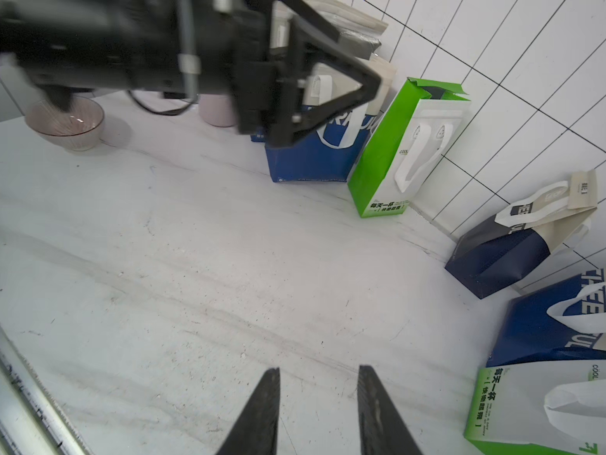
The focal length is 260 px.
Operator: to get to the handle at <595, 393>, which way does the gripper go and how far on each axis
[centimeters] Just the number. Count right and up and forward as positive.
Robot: +31.9, -20.3, +13.2
